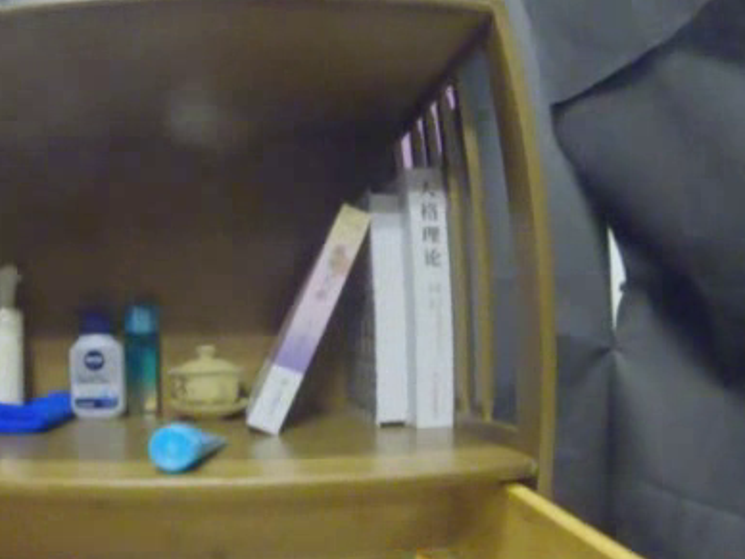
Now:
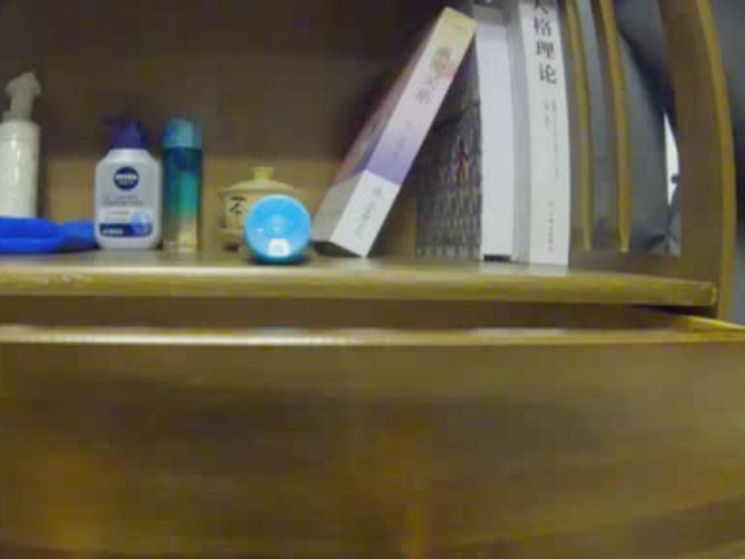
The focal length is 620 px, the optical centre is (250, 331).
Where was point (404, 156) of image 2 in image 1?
[306, 349]
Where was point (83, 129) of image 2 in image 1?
[59, 311]
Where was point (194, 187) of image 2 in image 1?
[154, 360]
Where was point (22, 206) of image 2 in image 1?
[11, 384]
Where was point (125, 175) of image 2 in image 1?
[94, 358]
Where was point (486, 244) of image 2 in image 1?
[383, 415]
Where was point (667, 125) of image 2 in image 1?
[604, 240]
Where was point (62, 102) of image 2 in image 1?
[41, 282]
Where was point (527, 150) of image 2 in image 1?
[414, 329]
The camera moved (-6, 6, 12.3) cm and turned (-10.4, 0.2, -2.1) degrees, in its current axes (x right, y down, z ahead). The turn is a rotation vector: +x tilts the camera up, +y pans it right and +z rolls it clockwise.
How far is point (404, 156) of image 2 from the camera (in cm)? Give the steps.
Same point in image 1: (306, 349)
Lens distortion: too large to triangulate
Depth by eye ≈ 41.1 cm
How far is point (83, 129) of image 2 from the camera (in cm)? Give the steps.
Same point in image 1: (59, 311)
Lens distortion: too large to triangulate
Depth by eye ≈ 55.8 cm
